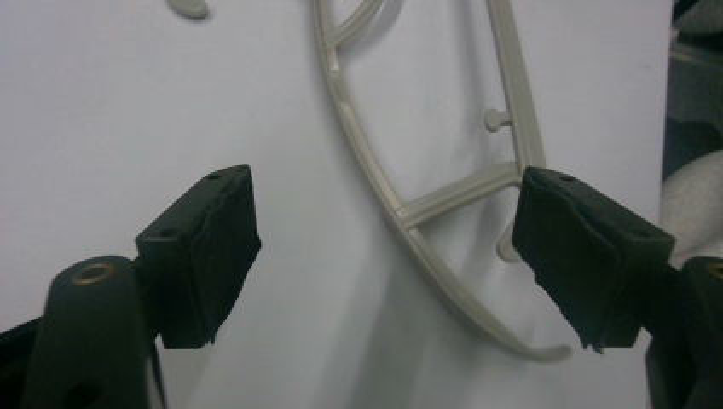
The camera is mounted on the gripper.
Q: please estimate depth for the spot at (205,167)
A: ~0.176 m
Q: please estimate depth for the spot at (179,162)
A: ~0.177 m
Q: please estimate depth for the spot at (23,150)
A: ~0.179 m
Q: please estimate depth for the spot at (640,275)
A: ~0.072 m
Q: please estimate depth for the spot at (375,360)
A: ~0.145 m
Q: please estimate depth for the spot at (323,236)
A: ~0.163 m
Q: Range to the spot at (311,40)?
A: ~0.206 m
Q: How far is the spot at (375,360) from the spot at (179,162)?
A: ~0.127 m
